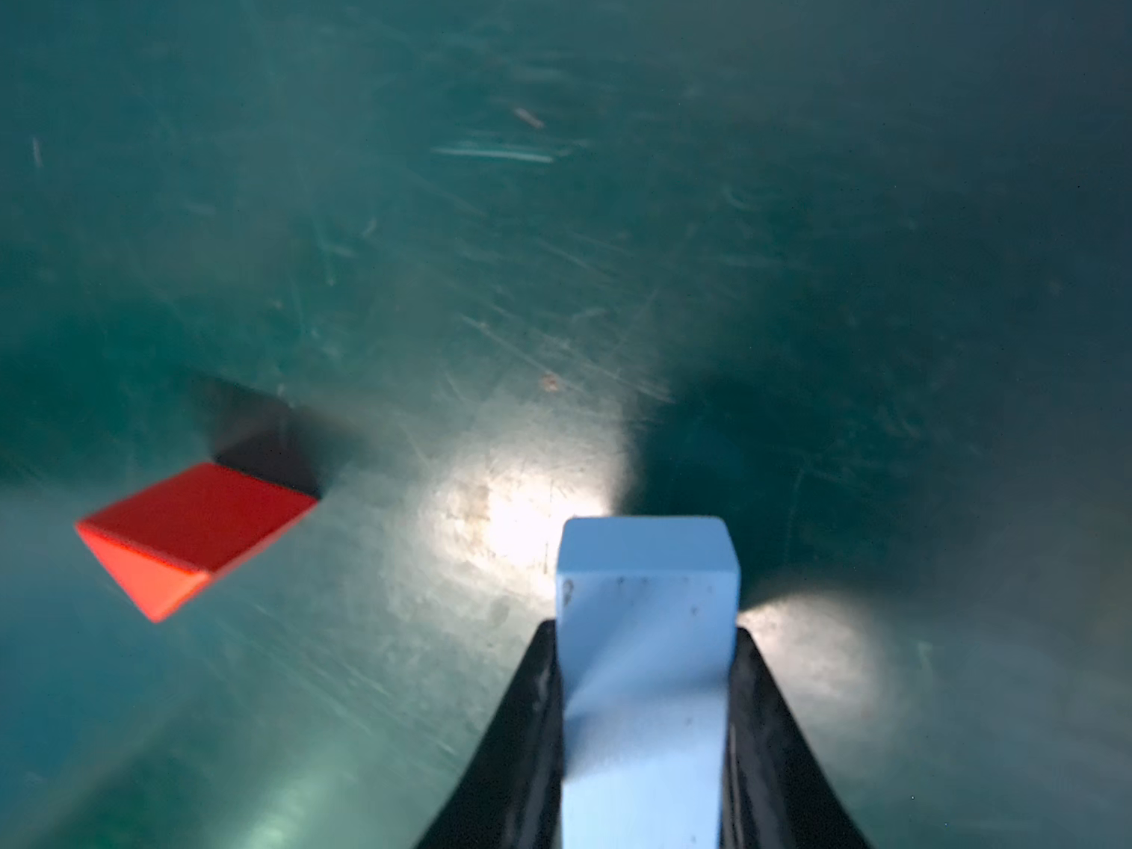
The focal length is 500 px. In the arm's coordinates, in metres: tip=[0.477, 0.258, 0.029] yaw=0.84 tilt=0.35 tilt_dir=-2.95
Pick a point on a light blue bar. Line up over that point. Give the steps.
Light blue bar: pixel (645, 572)
Spot straight below the gripper: (643, 680)
Error right in the picture ≈ 0.003 m
Error up in the picture ≈ 0.028 m
Picture right, in the arm's axes = (cos(yaw), sin(yaw)) = (cos(0.84), sin(0.84)) = (0.667, 0.745)
Picture up, in the arm's axes = (-sin(yaw), cos(yaw)) = (-0.745, 0.667)
Move = error right × picture right + error up × picture up = 0.003 × (0.667, 0.745) + 0.028 × (-0.745, 0.667) = (-0.019, 0.021) m
Target = tip + move = (0.477, 0.258) + (-0.019, 0.021) = (0.458, 0.279) m
Length of the move = √((-0.019)² + 0.021²) = 0.028 m
Lined up to begin with (within 0.02 m)? 0.028 ≥ 0.02, so no
